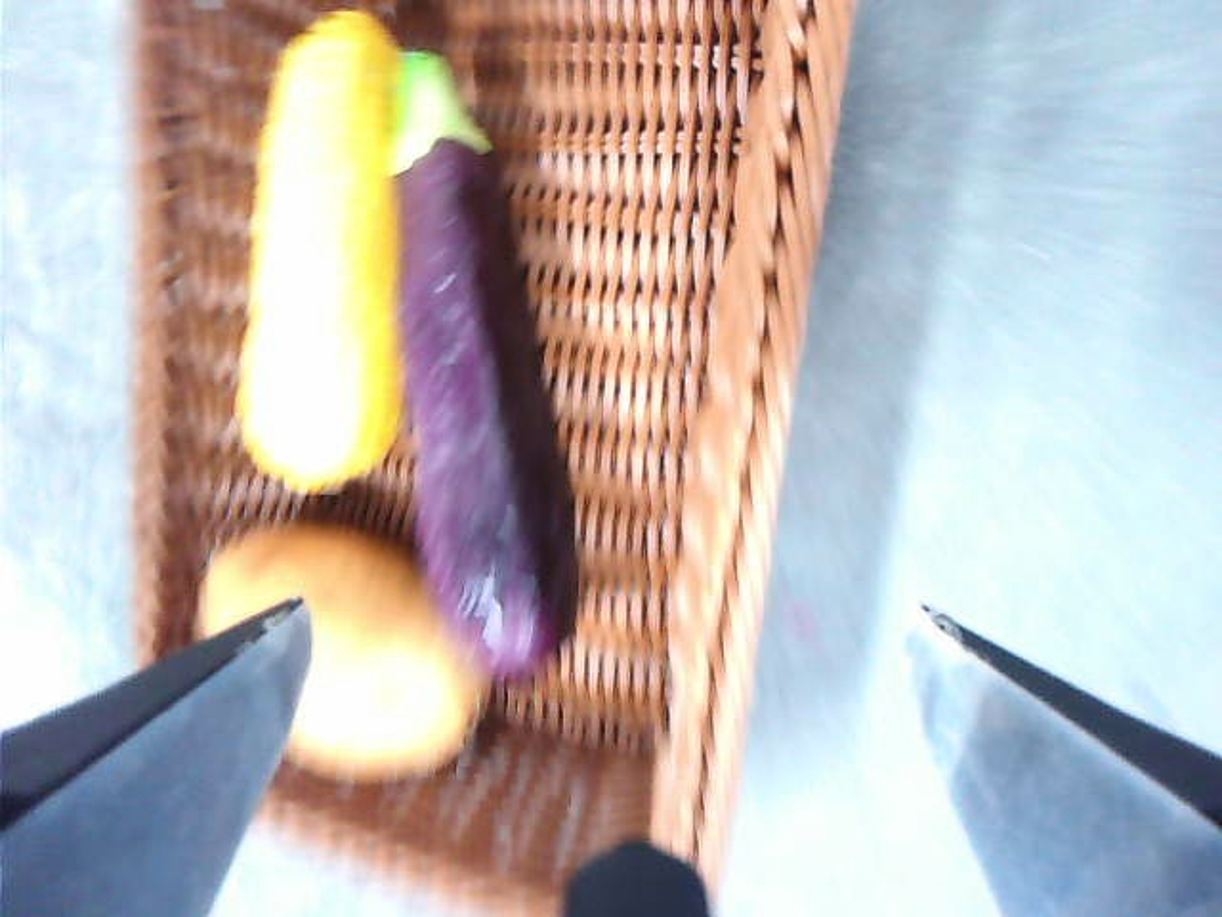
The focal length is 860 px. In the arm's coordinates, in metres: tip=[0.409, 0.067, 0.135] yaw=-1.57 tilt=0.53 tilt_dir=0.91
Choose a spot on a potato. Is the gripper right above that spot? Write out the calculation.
Potato: at (392, 696)
Going straight down, the gripper lands at: (739, 561)
Offset right in the picture: about -0.101 m
Offset up in the picture: about -0.048 m
Picture right, in the arm's axes = (cos(yaw), sin(yaw)) = (cos(-1.57), sin(-1.57)) = (0.001, -1.000)
Picture up, in the arm's axes = (-sin(yaw), cos(yaw)) = (1.000, 0.001)
Move = offset right * picture right + offset up * picture up = -0.101 * (0.001, -1.000) + (-0.048) * (1.000, 0.001) = (-0.048, 0.101) m
Goal = tip + move = (0.409, 0.067) + (-0.048, 0.101) = (0.361, 0.168) m
Length of the move = sqrt((-0.048)^2 + 0.101^2) = 0.112 m
Lined up (within 0.02 m)? 0.112 >= 0.02, so no
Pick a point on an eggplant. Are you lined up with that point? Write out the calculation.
Eggplant: at (493, 495)
Going straight down, the gripper lands at: (739, 561)
Offset right in the picture: about -0.069 m
Offset up in the picture: about 0.010 m
Picture right, in the arm's axes = (cos(yaw), sin(yaw)) = (cos(-1.57), sin(-1.57)) = (0.001, -1.000)
Picture up, in the arm's axes = (-sin(yaw), cos(yaw)) = (1.000, 0.001)
Move = offset right * picture right + offset up * picture up = -0.069 * (0.001, -1.000) + 0.010 * (1.000, 0.001) = (0.010, 0.069) m
Goal = tip + move = (0.409, 0.067) + (0.010, 0.069) = (0.419, 0.136) m
Length of the move = sqrt(0.010^2 + 0.069^2) = 0.070 m
Lined up (within 0.02 m)? 0.070 >= 0.02, so no
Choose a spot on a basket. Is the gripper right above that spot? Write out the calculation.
Basket: at (663, 128)
Going straight down, the gripper lands at: (739, 561)
Offset right in the picture: about -0.036 m
Offset up in the picture: about 0.109 m
Picture right, in the arm's axes = (cos(yaw), sin(yaw)) = (cos(-1.57), sin(-1.57)) = (0.001, -1.000)
Picture up, in the arm's axes = (-sin(yaw), cos(yaw)) = (1.000, 0.001)
Move = offset right * picture right + offset up * picture up = -0.036 * (0.001, -1.000) + 0.109 * (1.000, 0.001) = (0.109, 0.036) m
Goal = tip + move = (0.409, 0.067) + (0.109, 0.036) = (0.518, 0.103) m
Length of the move = sqrt(0.109^2 + 0.036^2) = 0.115 m
Lined up (within 0.02 m)? 0.115 >= 0.02, so no
